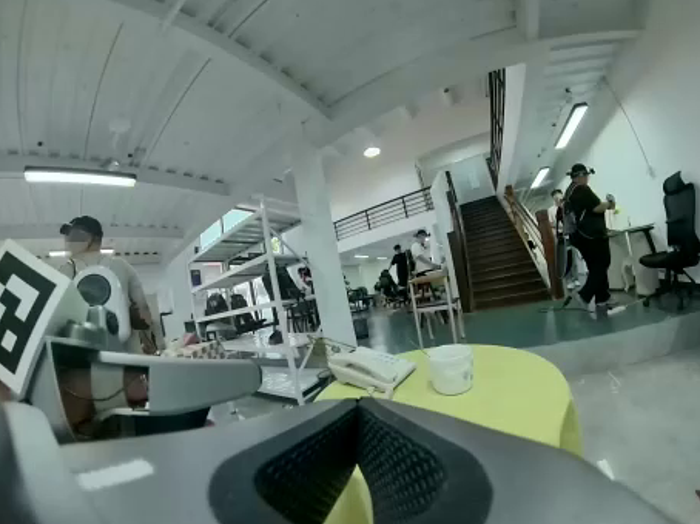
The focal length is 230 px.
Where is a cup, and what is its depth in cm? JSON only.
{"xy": [449, 369], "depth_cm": 44.4}
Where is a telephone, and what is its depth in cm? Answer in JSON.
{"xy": [370, 369], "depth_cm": 55.0}
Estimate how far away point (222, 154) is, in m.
2.298
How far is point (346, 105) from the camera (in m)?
1.892
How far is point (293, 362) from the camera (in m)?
1.819
